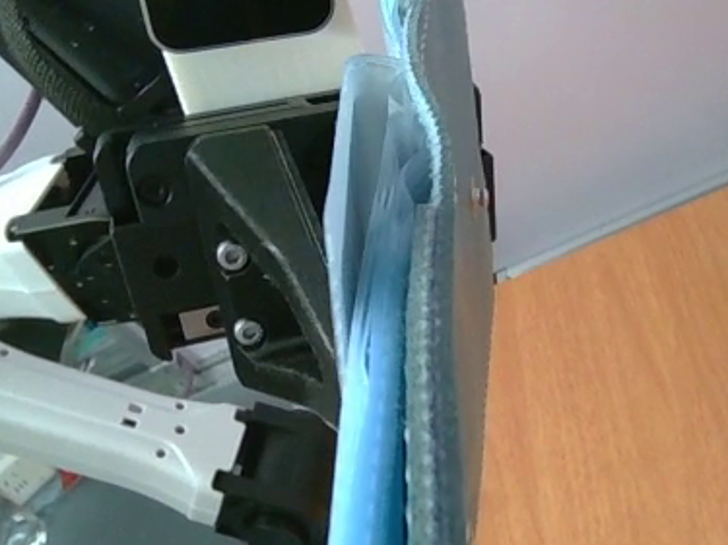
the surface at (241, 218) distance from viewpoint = 16.2 centimeters
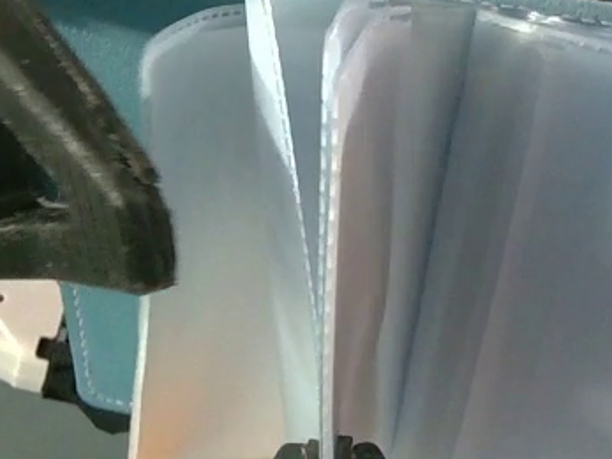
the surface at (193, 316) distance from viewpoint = 13.6 centimeters
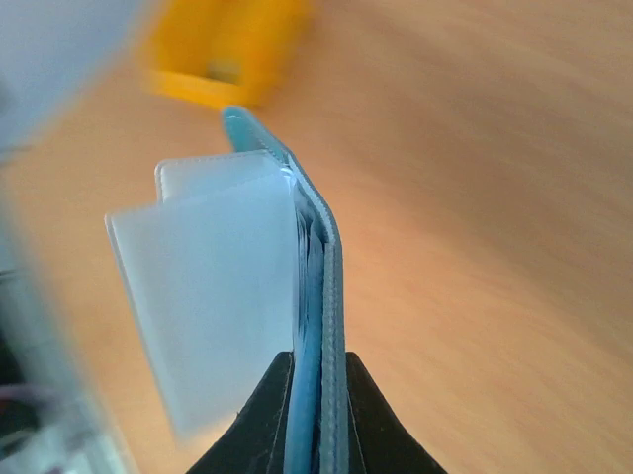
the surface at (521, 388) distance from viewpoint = 28.5 centimeters
